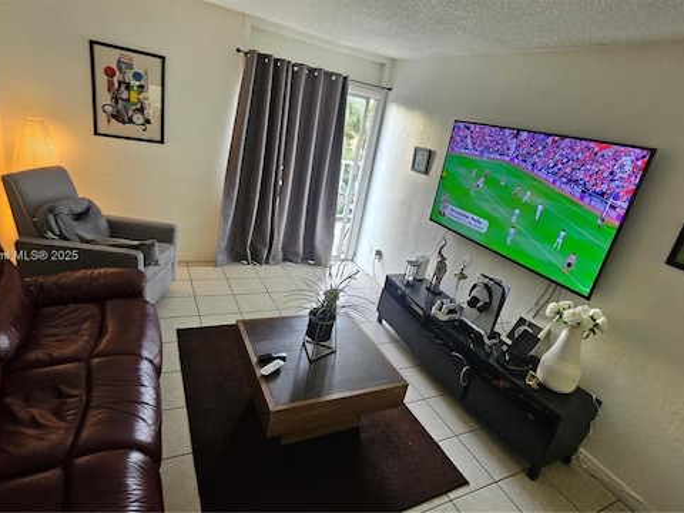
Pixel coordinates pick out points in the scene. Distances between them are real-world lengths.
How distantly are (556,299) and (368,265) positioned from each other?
2257 mm

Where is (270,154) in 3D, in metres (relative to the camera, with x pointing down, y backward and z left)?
(-0.96, -3.52, 0.67)

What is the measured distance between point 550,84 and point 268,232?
2.68 meters

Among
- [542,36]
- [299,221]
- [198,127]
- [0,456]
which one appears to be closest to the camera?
[0,456]

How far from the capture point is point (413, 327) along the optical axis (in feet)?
8.71

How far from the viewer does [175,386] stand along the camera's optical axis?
82.5 inches

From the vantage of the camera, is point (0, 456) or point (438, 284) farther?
point (438, 284)

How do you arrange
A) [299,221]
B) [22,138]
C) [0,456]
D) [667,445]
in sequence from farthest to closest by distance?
[299,221] → [22,138] → [667,445] → [0,456]

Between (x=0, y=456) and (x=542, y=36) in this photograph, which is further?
(x=542, y=36)

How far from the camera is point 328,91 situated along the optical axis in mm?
3566

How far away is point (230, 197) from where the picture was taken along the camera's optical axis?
351 centimetres

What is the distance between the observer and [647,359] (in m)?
1.79

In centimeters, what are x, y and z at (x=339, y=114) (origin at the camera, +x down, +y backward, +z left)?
(-140, -368, 2)

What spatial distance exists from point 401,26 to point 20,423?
9.23 ft

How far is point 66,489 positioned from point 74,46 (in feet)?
9.90

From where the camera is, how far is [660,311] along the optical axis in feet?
5.71

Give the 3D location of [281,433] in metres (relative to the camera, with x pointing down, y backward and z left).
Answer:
(0.77, -1.62, 0.26)

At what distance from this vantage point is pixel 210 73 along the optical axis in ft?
10.4

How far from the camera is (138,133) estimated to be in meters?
3.12

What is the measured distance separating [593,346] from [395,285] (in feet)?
4.39

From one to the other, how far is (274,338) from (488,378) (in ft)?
4.01

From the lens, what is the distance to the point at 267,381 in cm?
169

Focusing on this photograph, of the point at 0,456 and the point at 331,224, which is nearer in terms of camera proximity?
the point at 0,456
